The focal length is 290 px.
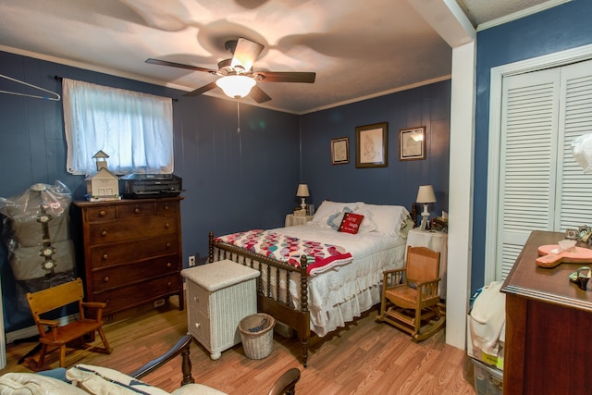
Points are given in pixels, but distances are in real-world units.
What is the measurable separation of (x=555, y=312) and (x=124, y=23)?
279 centimetres

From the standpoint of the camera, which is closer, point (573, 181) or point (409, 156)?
point (573, 181)

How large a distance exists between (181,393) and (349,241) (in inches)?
78.0

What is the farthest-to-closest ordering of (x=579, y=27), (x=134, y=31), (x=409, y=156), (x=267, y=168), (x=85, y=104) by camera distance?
(x=267, y=168) → (x=409, y=156) → (x=85, y=104) → (x=134, y=31) → (x=579, y=27)

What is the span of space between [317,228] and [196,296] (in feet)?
5.89

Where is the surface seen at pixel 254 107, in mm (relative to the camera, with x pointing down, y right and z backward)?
(-1301, -597, -4180)

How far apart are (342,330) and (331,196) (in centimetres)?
223

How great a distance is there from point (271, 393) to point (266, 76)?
6.65 feet

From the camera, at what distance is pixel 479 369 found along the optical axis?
5.55ft

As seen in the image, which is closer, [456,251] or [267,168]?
[456,251]

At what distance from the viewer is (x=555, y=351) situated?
0.84 m

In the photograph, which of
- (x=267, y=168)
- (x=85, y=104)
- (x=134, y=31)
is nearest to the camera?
(x=134, y=31)

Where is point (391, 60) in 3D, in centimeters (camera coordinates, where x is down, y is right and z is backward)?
(-131, 91, -275)

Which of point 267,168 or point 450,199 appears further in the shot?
point 267,168

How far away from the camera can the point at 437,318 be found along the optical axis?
2.75m

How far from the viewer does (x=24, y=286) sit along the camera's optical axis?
2.42 meters

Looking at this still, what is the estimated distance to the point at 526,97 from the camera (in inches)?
78.2

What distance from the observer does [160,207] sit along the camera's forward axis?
2.85m

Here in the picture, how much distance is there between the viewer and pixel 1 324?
2.12m

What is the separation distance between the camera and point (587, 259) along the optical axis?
3.48 feet

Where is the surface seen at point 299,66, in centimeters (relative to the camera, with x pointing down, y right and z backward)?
(-130, 3, -285)

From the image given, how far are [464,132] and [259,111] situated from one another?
9.42ft

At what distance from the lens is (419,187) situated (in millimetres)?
3248
